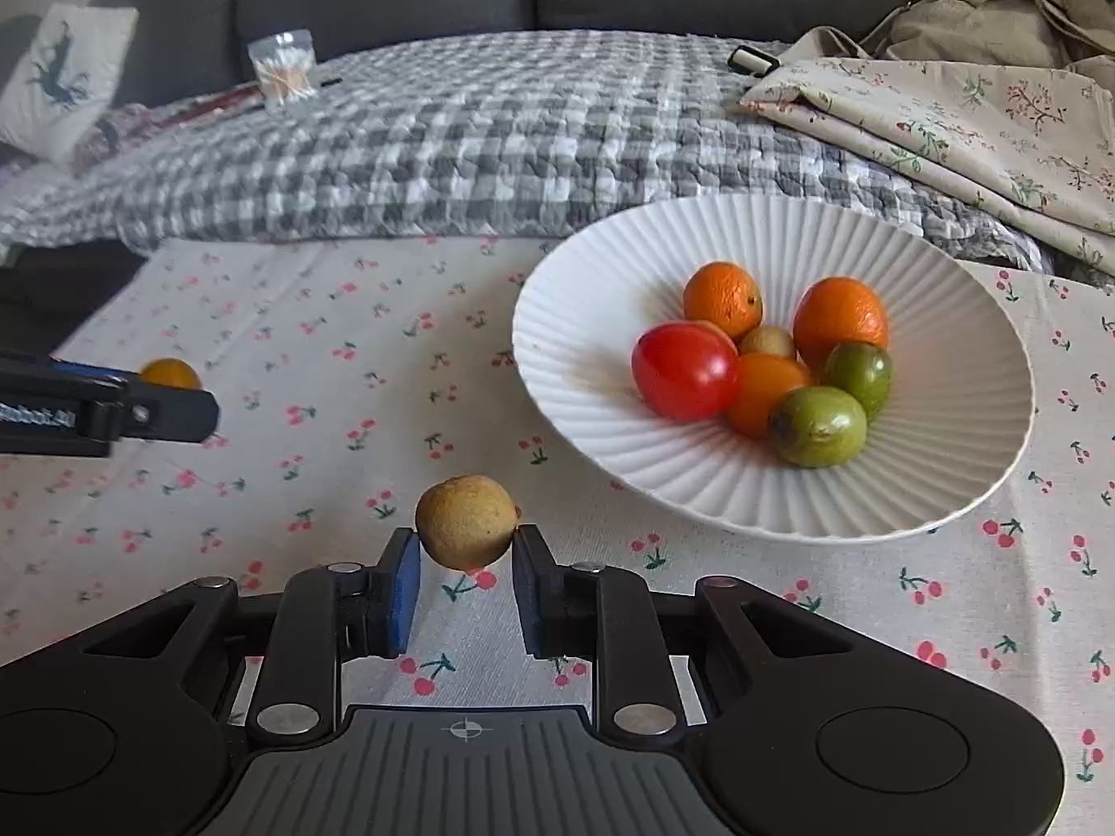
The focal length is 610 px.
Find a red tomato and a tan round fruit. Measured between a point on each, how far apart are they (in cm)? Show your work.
Red tomato: at (681, 362), depth ~ 19.7 cm
Tan round fruit: at (464, 513), depth ~ 13.6 cm
Offset across the image ~ 8.2 cm
Depth offset = 19.7 - 13.6 = 6.1 cm
Straight-line distance = sqrt(offset across the image**2 + depth offset**2) = sqrt(8.2**2 + 6.1**2) = 10.2 cm
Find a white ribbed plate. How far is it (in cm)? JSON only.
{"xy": [949, 433], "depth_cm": 16.8}
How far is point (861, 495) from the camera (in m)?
0.160
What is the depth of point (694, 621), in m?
0.085
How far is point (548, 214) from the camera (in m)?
0.356
